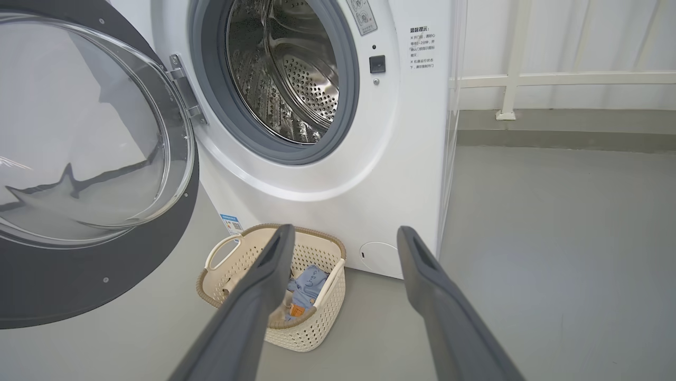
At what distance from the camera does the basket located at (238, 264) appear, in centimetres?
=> 61.2 centimetres
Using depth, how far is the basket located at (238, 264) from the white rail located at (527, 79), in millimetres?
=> 1175 millimetres
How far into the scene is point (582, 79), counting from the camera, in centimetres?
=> 91.3 centimetres
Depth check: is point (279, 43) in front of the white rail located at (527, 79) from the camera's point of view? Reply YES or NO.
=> YES
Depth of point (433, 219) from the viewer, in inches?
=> 17.5 inches
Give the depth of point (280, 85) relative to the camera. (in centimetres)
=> 66.7 centimetres
